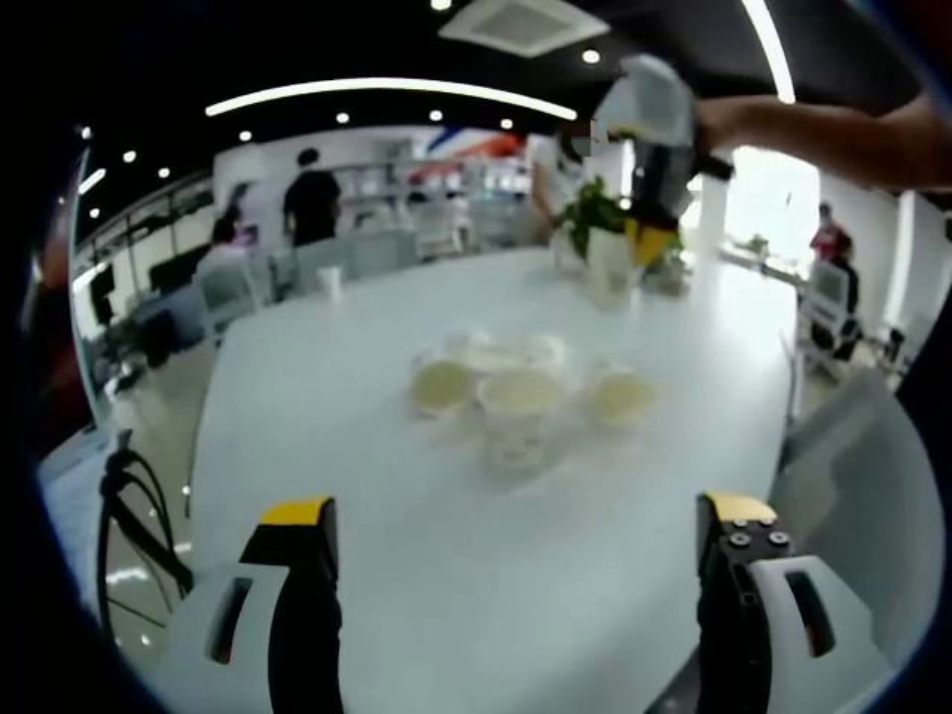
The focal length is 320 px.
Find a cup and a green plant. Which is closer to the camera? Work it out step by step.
Cup: pixel (521, 400), depth ≈ 28.8 cm
Green plant: pixel (592, 208), depth ≈ 77.1 cm
Compare the depths: 28.8 < 77.1
Answer: cup
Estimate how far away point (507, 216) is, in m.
3.05
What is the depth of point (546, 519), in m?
0.26
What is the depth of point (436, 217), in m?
2.80
